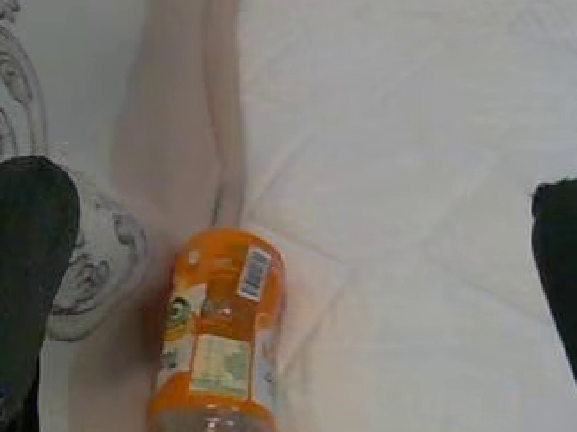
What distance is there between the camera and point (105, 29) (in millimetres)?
396

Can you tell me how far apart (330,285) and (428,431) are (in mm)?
88

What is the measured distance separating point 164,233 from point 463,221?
0.497 ft

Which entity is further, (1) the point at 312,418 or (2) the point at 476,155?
(2) the point at 476,155

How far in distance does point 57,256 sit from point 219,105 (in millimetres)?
398

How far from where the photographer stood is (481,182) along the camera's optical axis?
0.398 metres

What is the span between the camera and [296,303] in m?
0.367

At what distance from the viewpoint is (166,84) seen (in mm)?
464

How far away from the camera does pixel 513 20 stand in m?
0.496

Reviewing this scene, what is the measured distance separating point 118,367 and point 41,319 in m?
0.194

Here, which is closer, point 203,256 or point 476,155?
point 203,256

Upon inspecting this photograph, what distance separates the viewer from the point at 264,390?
0.308m

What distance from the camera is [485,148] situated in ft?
1.361

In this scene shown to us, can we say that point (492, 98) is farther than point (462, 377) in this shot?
Yes

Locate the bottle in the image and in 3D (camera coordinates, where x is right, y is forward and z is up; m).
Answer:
(218,383), at (-0.029, 0.303, -0.067)

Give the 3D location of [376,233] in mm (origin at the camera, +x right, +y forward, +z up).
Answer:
(45, 388, -9)

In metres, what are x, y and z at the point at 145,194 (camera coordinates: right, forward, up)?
(-0.072, 0.360, 0.011)

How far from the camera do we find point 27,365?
8.5cm
